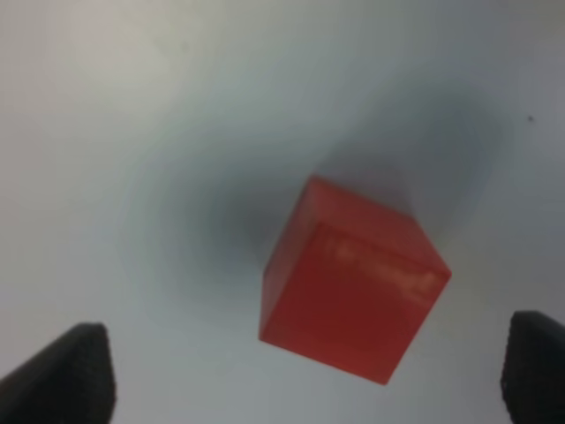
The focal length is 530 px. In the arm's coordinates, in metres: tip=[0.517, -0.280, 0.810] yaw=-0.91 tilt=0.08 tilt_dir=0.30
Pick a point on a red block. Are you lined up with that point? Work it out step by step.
Red block: at (353, 283)
Going straight down, the gripper lands at: (295, 305)
Offset right in the image ≈ 0.016 m
Offset up in the image ≈ 0.007 m
Image right, in the arm's axes = (cos(yaw), sin(yaw)) = (cos(-0.91), sin(-0.91)) = (0.614, -0.790)
Image up, in the arm's axes = (-sin(yaw), cos(yaw)) = (0.790, 0.614)
Move = offset right × image right + offset up × image up = 0.016 × (0.614, -0.790) + 0.007 × (0.790, 0.614) = (0.015, -0.008) m
Target = tip + move = (0.517, -0.280) + (0.015, -0.008) = (0.532, -0.288) m
Length of the move = √(0.015² + (-0.008)²) = 0.017 m
Lined up (within 0.02 m)? 0.017 < 0.02, so yes
